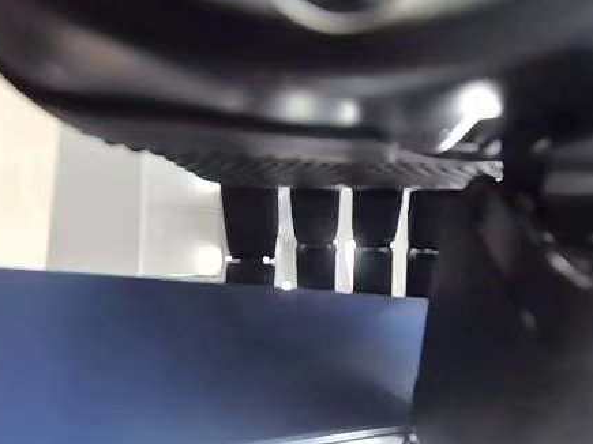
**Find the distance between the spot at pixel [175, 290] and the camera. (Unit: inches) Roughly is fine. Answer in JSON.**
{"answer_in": 4}

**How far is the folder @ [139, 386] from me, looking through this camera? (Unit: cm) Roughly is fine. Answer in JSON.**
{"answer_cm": 7}

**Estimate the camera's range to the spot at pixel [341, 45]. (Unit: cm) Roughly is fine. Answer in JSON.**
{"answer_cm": 5}

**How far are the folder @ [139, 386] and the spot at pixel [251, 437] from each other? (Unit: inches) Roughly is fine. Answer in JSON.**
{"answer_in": 1}

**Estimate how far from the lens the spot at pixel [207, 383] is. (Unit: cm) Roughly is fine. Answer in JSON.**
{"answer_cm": 8}

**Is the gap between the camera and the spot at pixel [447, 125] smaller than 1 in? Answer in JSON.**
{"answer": false}

